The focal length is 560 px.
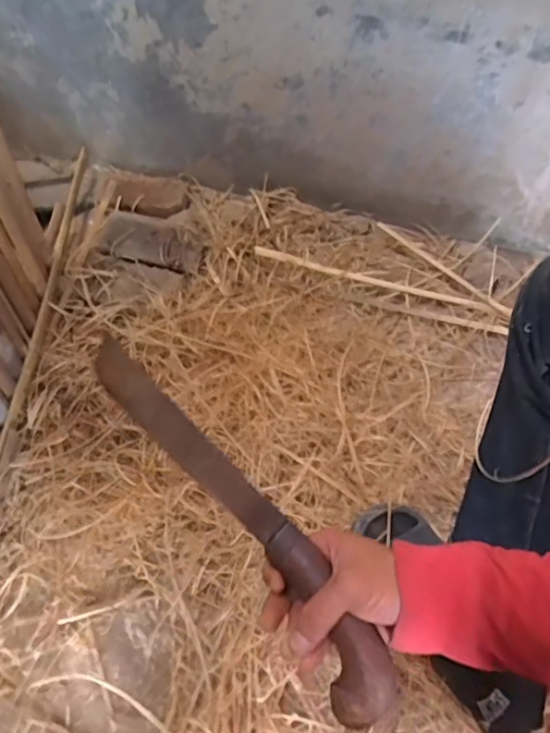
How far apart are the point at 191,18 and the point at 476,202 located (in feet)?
2.124

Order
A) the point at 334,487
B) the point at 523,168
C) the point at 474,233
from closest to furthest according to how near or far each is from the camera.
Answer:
the point at 334,487, the point at 523,168, the point at 474,233

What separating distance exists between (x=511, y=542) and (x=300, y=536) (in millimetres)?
250

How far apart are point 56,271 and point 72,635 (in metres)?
0.619

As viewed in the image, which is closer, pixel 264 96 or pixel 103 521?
pixel 103 521

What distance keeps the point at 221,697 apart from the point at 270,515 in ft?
1.087

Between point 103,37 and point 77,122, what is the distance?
0.229 m

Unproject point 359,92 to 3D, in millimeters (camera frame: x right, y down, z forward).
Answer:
(156, -507, 1005)

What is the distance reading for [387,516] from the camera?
768mm

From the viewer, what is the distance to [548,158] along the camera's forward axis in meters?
0.976

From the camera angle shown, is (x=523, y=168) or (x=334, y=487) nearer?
(x=334, y=487)

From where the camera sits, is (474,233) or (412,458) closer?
(412,458)

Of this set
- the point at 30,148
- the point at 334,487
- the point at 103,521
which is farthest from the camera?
the point at 30,148

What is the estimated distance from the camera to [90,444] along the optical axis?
84.4 cm

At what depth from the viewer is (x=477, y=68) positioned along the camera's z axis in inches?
35.67

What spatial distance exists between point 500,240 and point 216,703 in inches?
38.03

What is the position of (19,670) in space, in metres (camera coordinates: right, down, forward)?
(-0.300, 0.357, 0.703)

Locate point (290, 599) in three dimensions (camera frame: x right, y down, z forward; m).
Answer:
(0.013, 0.187, 0.468)

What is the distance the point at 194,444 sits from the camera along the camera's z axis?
1.712ft

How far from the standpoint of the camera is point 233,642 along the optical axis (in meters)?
0.708

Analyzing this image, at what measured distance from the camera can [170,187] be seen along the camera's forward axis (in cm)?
119.0

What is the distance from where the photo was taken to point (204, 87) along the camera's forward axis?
3.566 feet

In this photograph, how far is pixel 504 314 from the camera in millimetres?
1015
